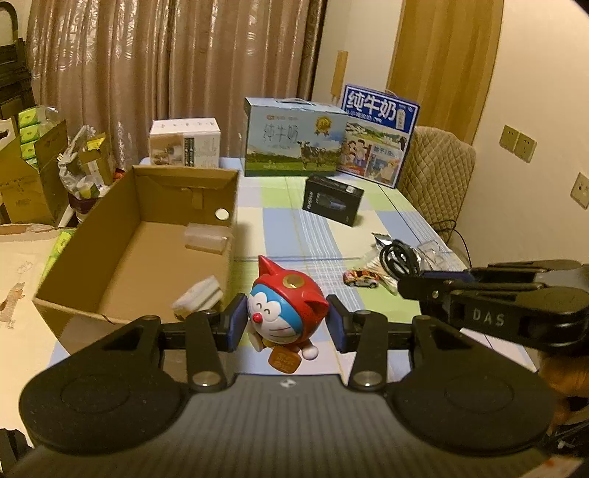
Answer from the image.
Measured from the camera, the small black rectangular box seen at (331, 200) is 59.3 cm away.
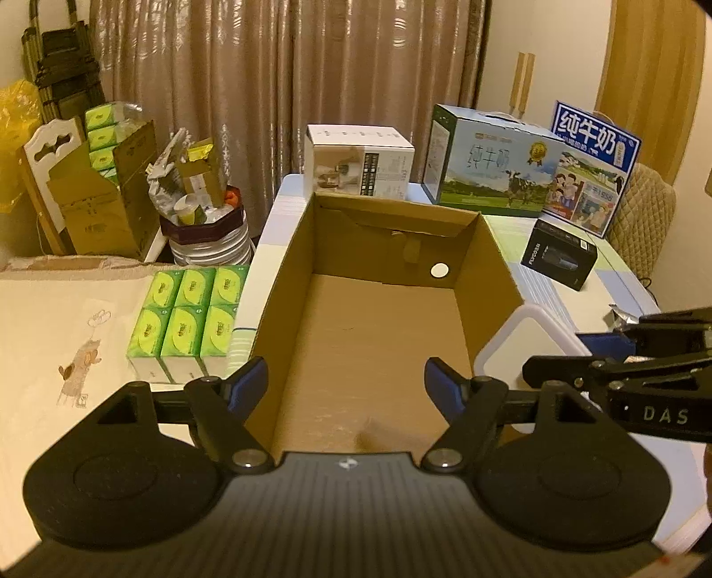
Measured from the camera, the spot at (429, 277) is 44.2 cm away.
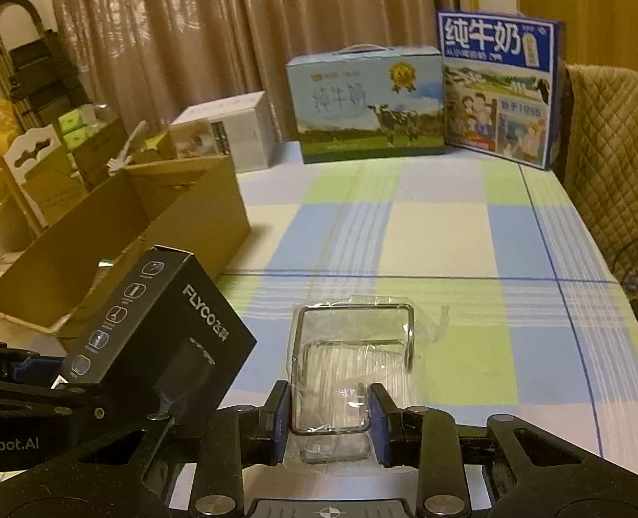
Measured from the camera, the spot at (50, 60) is 145.8 cm away.
